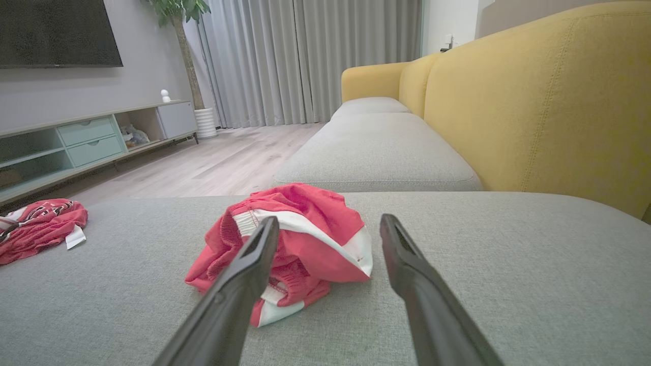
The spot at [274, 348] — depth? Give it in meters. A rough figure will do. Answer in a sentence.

From the lens, the spot at [274, 348] is about 0.20 meters away.

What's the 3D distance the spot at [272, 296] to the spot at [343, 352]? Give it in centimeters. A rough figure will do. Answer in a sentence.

The vector from the spot at [272, 296] to the spot at [343, 352] has a length of 7 centimeters.

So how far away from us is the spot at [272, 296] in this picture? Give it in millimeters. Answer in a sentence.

From where the picture was taken, the spot at [272, 296] is about 216 millimeters away.

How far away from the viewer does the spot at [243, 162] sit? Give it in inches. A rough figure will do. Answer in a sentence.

The camera sees the spot at [243, 162] at a depth of 82 inches.

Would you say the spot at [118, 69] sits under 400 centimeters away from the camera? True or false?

True

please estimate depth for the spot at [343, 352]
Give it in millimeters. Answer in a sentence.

From where the picture was taken, the spot at [343, 352] is about 190 millimeters away.

